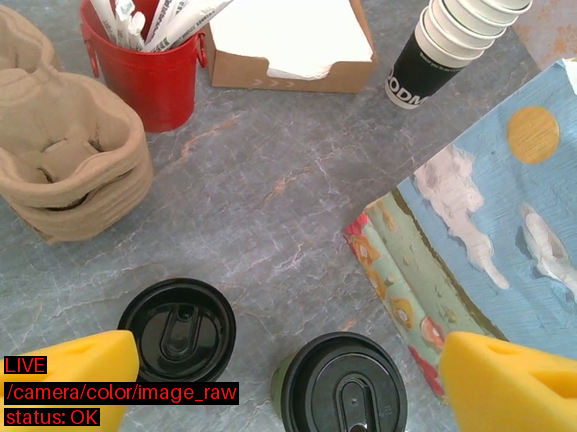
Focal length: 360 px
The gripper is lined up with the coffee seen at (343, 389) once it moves 1.4in right and 5.1in down.
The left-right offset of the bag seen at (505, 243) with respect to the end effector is 5.3in right.
